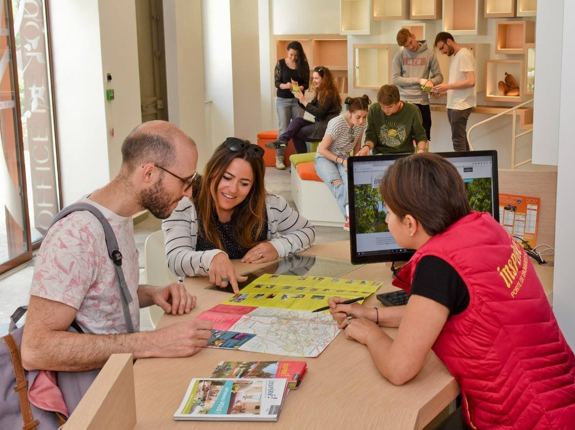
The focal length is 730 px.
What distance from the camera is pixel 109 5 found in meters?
6.39

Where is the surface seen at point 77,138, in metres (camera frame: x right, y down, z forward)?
(-1.86, -0.68, 6.45)

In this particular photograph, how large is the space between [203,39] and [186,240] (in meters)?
7.93

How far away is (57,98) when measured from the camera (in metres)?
6.39

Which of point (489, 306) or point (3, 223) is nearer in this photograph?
point (489, 306)

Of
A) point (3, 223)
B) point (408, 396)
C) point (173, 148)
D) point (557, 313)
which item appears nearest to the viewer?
point (408, 396)

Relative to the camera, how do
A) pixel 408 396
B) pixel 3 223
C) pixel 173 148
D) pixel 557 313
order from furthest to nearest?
pixel 3 223 > pixel 557 313 > pixel 173 148 > pixel 408 396

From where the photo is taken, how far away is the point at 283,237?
2.91m

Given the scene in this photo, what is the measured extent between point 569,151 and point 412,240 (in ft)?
2.52

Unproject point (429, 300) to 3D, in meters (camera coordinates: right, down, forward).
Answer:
(0.33, 0.20, 1.70)

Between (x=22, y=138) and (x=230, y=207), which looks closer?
(x=230, y=207)

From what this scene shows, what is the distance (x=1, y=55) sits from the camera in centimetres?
546

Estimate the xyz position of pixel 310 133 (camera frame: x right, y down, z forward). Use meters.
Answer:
(0.28, -1.01, 9.01)

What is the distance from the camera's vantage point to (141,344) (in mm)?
1915

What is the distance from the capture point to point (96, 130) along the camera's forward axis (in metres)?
6.41

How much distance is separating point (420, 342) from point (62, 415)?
34.5 inches

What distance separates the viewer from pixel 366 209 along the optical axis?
2.50 m

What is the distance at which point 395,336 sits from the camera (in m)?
2.01

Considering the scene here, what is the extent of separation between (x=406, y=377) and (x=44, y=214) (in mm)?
5183

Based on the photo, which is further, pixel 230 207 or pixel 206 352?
pixel 230 207

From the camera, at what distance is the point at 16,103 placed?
18.5 ft

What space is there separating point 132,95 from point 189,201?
14.7ft

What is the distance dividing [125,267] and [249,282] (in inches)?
23.4
